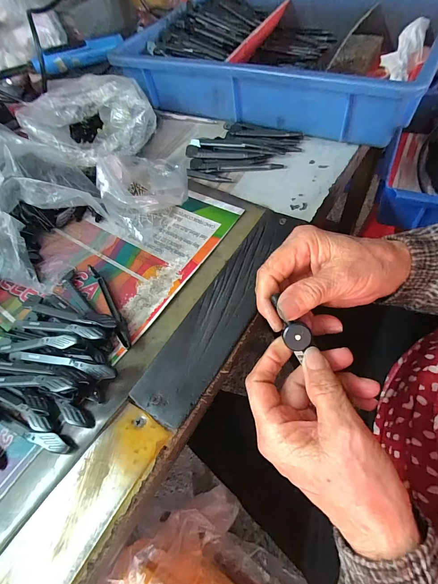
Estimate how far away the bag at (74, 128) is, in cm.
39.1
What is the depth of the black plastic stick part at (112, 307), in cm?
27.6
